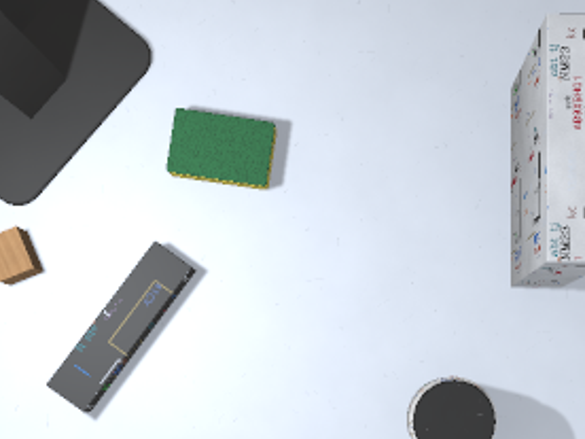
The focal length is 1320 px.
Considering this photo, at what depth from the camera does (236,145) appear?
1371 millimetres

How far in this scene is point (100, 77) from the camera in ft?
4.633

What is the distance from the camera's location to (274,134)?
1.381 meters

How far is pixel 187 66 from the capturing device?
4.655ft

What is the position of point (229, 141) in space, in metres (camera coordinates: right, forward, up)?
(-0.062, 1.372, 0.079)

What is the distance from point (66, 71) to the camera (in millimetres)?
1415

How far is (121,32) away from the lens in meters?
1.417

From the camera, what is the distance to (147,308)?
1.353m

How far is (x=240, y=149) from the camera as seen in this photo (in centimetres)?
137.1

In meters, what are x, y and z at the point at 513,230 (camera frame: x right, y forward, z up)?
(0.226, 1.344, -0.010)

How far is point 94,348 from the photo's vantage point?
4.431 feet
